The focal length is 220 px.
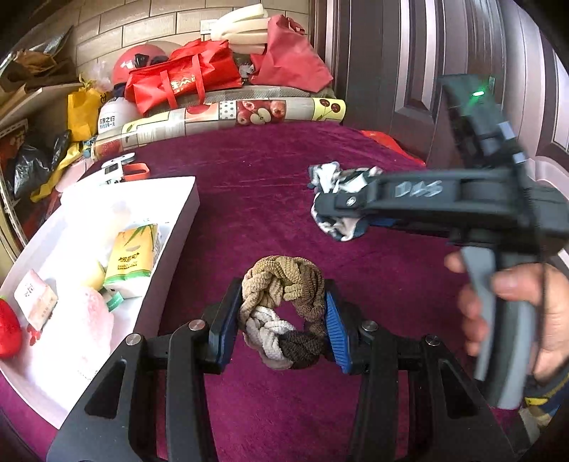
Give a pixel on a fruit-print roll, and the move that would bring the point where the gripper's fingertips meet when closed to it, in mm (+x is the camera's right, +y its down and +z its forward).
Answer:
[221,117], offset (-181, -377, 441)

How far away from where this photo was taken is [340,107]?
0.675m

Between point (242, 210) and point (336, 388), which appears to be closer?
point (336, 388)

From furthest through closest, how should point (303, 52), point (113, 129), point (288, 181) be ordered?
point (303, 52) > point (113, 129) > point (288, 181)

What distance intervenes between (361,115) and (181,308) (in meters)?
0.955

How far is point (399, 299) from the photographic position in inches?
6.69

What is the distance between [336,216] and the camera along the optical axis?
0.499 ft

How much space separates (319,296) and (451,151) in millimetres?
767

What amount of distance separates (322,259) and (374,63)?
93.3 cm

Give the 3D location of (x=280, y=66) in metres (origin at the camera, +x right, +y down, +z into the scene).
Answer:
(-0.004, -0.582, 0.605)

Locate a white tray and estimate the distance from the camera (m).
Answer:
(185, 213), 0.218 m

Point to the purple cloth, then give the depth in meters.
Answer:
(256, 199), 0.293 meters

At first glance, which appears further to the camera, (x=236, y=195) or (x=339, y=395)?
(x=236, y=195)

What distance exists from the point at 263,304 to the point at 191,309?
3.79 inches

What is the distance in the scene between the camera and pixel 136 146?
0.519 metres

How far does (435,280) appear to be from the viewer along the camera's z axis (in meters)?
0.184

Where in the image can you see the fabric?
[325, 176]

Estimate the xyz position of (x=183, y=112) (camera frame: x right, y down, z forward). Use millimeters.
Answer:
(-293, -359, 534)

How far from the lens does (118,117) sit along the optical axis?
0.566m

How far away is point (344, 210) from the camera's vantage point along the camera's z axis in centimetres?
14.6

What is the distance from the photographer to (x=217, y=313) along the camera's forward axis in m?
0.083

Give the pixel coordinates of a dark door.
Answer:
[409,71]

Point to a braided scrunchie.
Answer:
(283, 313)
